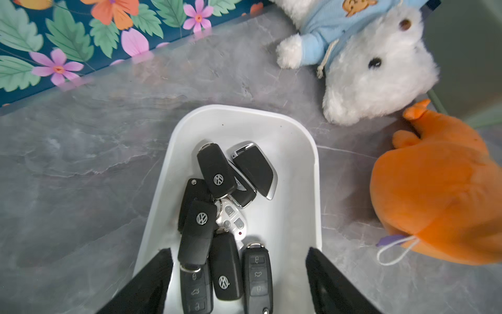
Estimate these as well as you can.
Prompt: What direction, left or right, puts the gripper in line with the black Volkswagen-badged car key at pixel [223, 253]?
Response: left

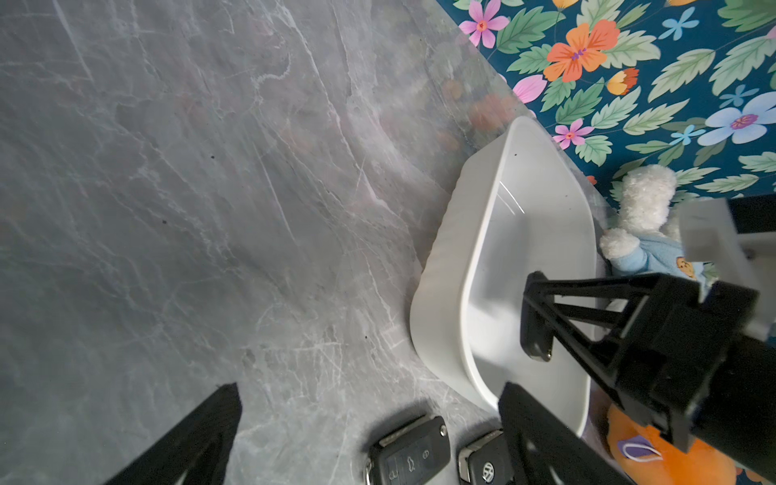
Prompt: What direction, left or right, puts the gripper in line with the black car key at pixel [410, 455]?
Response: right

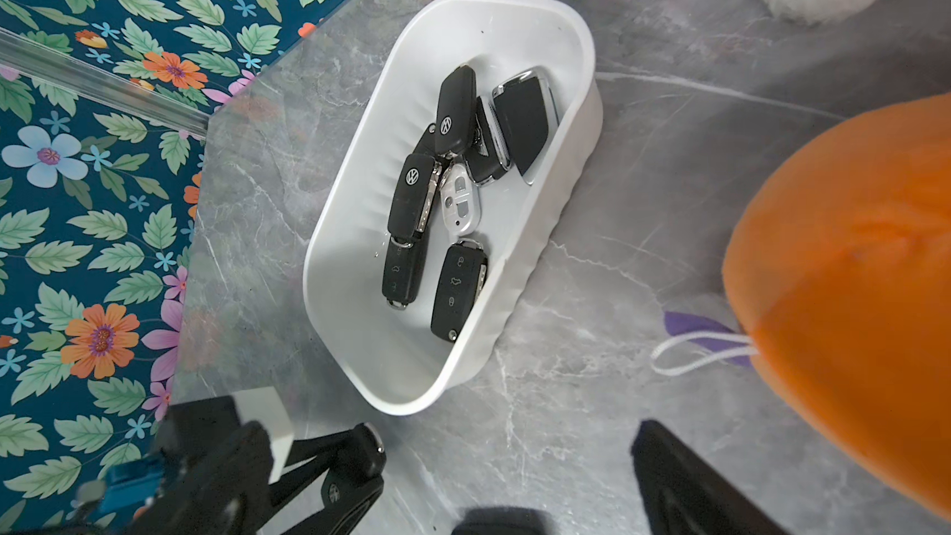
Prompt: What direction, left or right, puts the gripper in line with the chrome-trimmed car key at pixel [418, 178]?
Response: left

